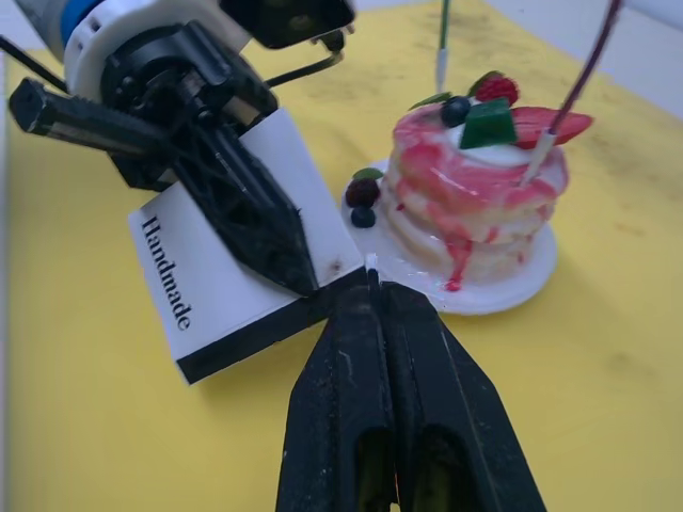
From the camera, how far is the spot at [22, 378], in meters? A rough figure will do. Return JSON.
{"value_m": 0.17}

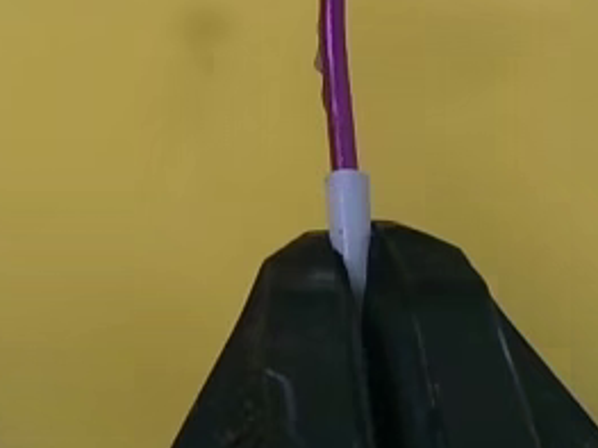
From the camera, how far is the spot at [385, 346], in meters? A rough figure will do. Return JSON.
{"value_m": 0.08}

